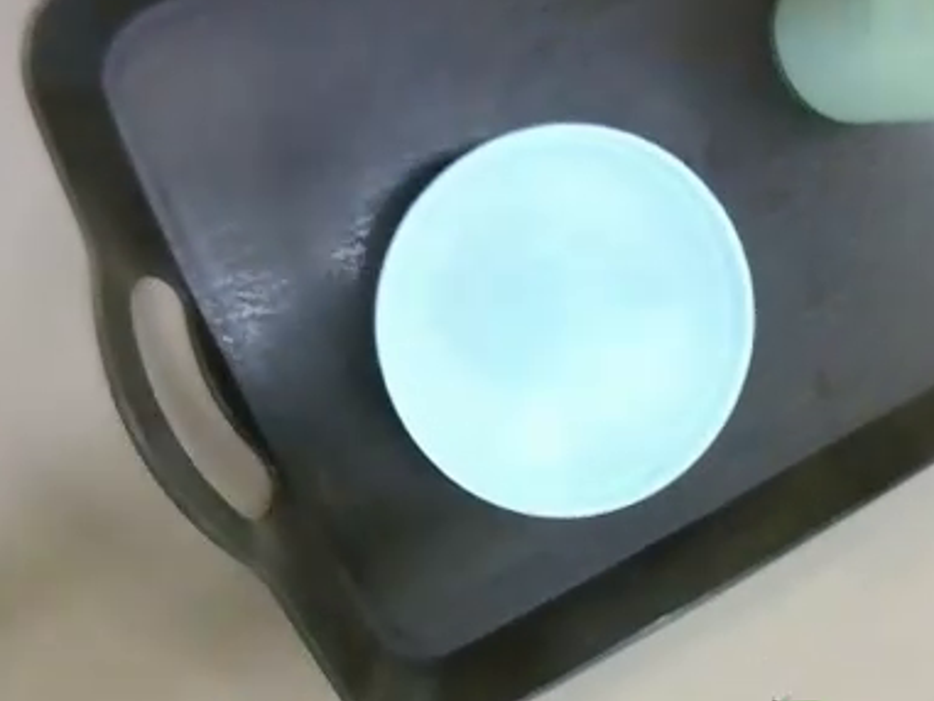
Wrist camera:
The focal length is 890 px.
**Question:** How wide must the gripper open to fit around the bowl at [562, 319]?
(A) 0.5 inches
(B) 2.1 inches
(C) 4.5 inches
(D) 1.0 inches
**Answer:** (C)

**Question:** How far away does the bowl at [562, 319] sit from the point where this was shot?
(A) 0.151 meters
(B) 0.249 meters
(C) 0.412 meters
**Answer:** (B)

